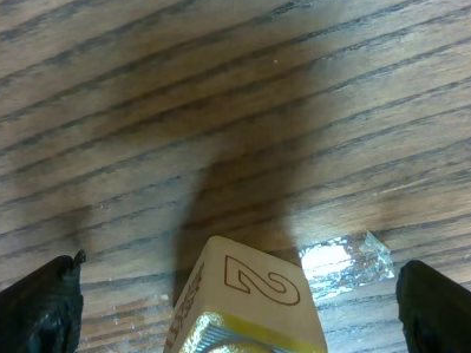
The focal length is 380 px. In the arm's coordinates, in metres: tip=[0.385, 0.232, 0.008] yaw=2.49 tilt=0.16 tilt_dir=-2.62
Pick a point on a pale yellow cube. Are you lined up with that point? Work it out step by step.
Pale yellow cube: pixel (246, 307)
Going straight down, the gripper lands at: (248, 279)
Gap right in the picture ≈ -0.002 m
Gap up in the picture ≈ 0.001 m
Picture right, in the arm's axes = (cos(yaw), sin(yaw)) = (cos(2.49), sin(2.49)) = (-0.795, 0.606)
Picture up, in the arm's axes = (-sin(yaw), cos(yaw)) = (-0.606, -0.795)
Move = gap right × picture right + gap up × picture up = -0.002 × (-0.795, 0.606) + 0.001 × (-0.606, -0.795) = (0.001, -0.002) m
Goal = tip + move = (0.385, 0.232) + (0.001, -0.002) = (0.386, 0.230) m
Distance to move = √(0.001² + (-0.002)²) = 0.002 m
Lined up (within 0.02 m)? 0.002 < 0.02, so yes
